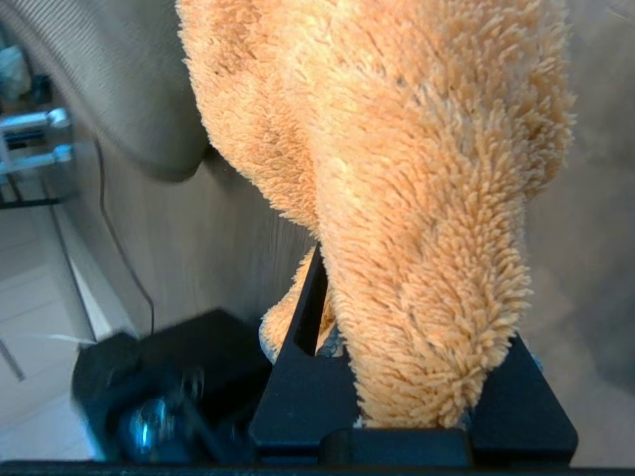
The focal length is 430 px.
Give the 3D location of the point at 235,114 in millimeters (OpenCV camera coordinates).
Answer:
(-17, -26, 91)

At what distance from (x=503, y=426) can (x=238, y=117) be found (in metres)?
0.077

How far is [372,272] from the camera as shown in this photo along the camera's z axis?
61 mm

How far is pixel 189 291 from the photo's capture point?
2.864 ft

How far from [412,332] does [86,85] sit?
0.442 m

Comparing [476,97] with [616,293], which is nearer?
[476,97]

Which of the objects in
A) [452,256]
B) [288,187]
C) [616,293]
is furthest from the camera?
[616,293]

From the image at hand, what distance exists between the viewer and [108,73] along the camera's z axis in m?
0.393

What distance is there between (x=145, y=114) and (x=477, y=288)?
42.7cm

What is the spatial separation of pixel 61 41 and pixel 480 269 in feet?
1.467

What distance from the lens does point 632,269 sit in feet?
0.673

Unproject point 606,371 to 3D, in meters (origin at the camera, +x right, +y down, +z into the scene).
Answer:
(0.171, 0.079, 0.234)

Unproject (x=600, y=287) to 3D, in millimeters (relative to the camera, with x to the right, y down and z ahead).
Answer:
(158, 28, 222)

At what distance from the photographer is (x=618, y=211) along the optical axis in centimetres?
20.3

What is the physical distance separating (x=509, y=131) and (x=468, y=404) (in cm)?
4.1

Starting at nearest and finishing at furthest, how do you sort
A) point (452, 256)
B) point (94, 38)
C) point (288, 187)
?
point (452, 256), point (288, 187), point (94, 38)

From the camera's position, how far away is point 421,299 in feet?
0.195

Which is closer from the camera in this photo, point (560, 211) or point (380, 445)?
point (380, 445)

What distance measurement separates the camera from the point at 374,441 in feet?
0.206

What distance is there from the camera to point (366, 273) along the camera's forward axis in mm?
62

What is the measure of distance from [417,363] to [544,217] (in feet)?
0.703

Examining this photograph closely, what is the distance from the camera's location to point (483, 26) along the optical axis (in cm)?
6.1
